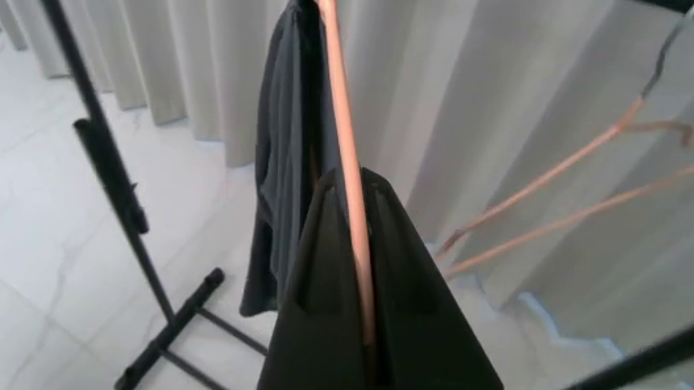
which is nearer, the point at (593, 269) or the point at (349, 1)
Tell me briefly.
The point at (349, 1) sits closer.
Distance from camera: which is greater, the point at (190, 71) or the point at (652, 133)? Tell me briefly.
The point at (190, 71) sits farther back.
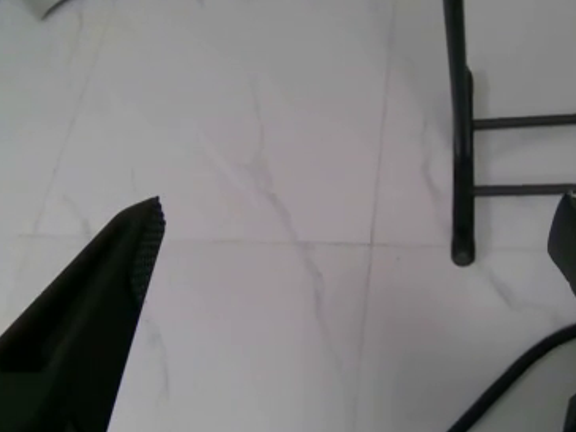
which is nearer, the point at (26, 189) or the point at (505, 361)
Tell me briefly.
The point at (505, 361) sits closer.
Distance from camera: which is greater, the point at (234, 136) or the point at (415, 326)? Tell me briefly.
The point at (234, 136) sits farther back.
